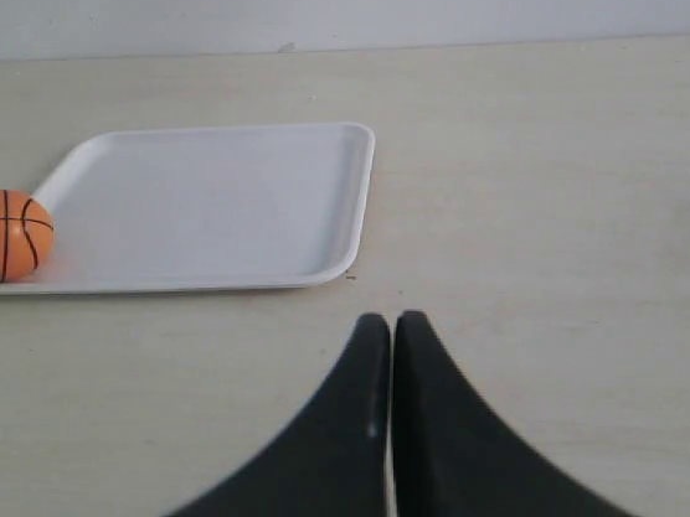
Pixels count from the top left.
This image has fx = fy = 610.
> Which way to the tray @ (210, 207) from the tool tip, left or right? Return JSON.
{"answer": "left"}
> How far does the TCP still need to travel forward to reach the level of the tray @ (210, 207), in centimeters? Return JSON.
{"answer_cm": 32.7}
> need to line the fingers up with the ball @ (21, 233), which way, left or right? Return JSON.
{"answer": "left"}
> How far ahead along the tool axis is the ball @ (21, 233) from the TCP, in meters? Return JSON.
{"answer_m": 0.257}
